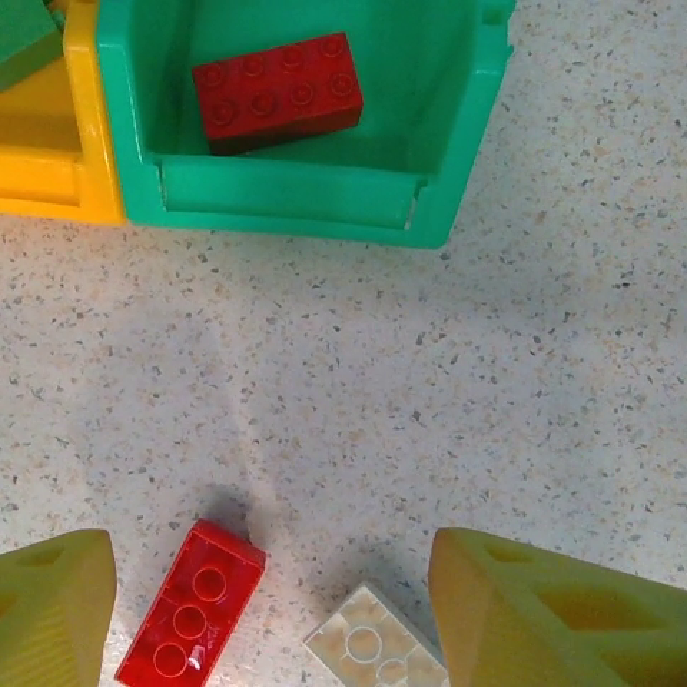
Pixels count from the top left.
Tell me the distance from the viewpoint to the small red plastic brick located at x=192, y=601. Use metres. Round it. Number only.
0.21

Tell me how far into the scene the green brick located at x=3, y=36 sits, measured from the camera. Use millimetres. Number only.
233

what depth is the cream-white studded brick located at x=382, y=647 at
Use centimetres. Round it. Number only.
21

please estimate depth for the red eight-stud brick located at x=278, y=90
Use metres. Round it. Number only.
0.22

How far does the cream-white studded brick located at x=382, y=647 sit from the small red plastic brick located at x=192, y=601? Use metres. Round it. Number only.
0.07

